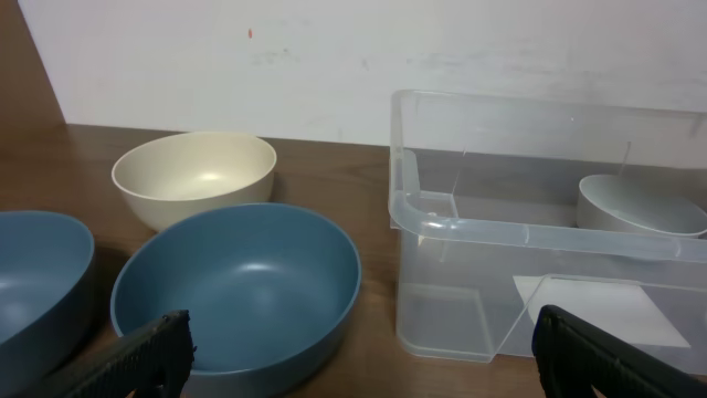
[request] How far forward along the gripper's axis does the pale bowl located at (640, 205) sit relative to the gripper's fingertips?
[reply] 10.7in
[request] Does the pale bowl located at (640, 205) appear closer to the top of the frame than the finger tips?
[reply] Yes
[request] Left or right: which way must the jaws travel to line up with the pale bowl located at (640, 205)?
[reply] Right
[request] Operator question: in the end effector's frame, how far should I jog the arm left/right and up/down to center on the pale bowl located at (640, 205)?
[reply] Right 12.1in, down 4.0in
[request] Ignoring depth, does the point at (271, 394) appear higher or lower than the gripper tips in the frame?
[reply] Lower
